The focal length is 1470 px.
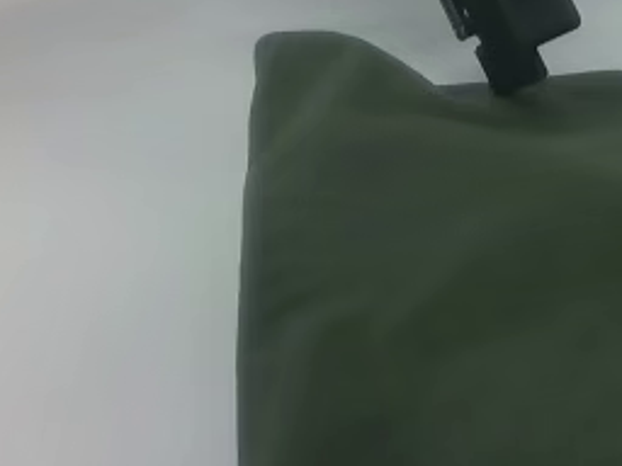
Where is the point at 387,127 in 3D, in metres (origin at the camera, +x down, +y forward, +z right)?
(-0.036, 0.507, 0.026)

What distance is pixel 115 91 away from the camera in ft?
1.86

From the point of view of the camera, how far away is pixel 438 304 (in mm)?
423

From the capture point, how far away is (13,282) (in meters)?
0.46

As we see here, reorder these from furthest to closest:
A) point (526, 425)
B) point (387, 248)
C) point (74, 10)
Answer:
point (74, 10) > point (387, 248) > point (526, 425)

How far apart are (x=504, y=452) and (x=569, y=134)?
0.557 ft

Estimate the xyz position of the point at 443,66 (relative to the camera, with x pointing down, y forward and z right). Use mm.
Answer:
(-65, 568, 51)

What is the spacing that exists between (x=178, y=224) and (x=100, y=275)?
1.38 inches

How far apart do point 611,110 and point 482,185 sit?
0.07 meters

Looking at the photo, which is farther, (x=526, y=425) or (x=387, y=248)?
(x=387, y=248)

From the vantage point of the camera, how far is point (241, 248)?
460mm

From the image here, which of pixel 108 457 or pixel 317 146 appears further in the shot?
pixel 317 146

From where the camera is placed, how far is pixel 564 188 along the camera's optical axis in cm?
46.8

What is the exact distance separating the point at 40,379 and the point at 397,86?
17.9 cm

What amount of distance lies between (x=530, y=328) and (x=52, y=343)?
0.14 m

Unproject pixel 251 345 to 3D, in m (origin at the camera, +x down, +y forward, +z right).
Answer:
(0.031, 0.415, -0.016)

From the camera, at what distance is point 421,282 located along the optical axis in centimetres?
43.6

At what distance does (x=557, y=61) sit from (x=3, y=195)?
0.21m

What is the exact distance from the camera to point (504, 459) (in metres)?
0.36

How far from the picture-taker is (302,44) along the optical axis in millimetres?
569

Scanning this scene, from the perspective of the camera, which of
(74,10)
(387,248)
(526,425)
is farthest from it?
(74,10)

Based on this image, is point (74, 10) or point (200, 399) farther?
point (74, 10)

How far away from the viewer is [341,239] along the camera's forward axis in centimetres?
45.5
